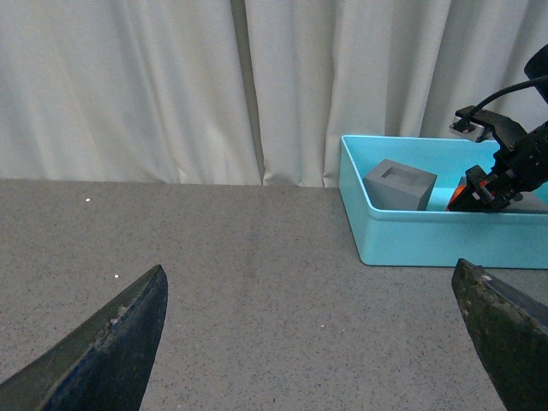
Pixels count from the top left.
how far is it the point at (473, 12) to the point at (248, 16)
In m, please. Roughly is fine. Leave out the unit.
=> 0.35
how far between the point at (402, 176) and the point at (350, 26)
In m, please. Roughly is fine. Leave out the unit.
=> 0.24
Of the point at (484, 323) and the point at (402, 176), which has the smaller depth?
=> point at (484, 323)
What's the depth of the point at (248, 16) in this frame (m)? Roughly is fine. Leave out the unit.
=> 0.49
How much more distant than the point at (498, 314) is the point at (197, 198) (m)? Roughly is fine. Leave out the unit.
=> 0.55
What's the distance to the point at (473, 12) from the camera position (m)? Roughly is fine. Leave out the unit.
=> 0.53
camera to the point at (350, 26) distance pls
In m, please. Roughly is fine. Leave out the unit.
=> 0.50
